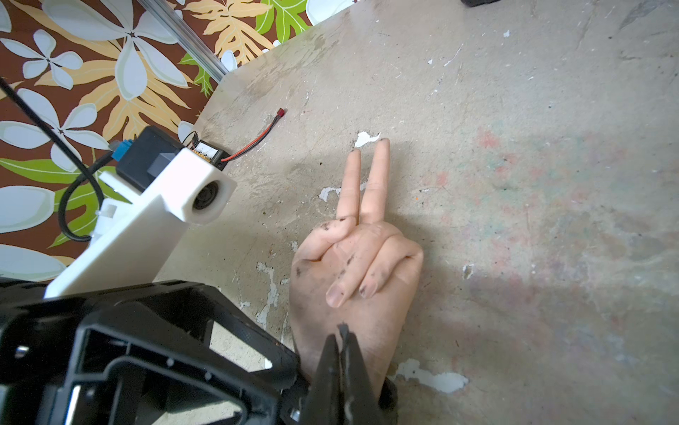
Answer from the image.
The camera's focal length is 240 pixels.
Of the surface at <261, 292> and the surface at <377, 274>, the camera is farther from the surface at <261, 292>.
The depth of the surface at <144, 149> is 12.0 cm.
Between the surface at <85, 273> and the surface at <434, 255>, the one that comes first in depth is the surface at <85, 273>.
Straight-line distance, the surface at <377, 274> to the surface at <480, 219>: 9.1 cm.
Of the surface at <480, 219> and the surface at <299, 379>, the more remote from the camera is the surface at <480, 219>.
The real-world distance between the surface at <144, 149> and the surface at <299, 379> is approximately 14.3 cm.
